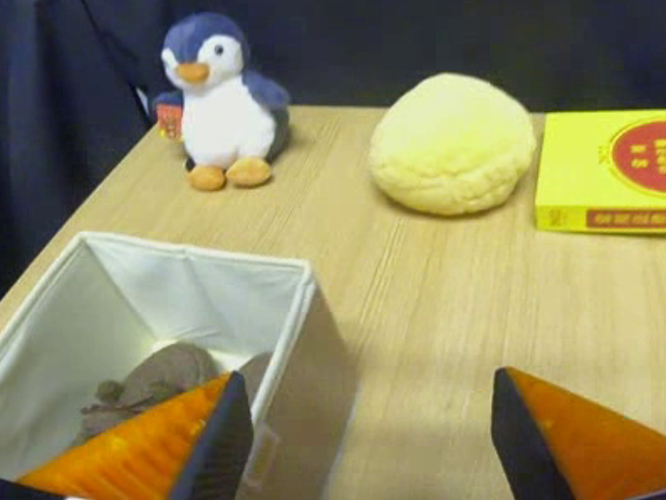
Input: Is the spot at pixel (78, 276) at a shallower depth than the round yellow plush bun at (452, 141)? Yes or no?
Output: Yes
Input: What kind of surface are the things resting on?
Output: They are on a light brown tabletop with a wood-grain look.
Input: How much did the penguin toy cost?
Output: The photo doesn't show what the penguin toy cost, so I can't tell.
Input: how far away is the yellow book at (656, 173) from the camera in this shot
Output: 46.9 centimeters
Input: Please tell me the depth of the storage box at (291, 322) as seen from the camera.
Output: 29.6 centimeters
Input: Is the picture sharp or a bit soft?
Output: It's a bit soft, with fine details looking slightly blurred.
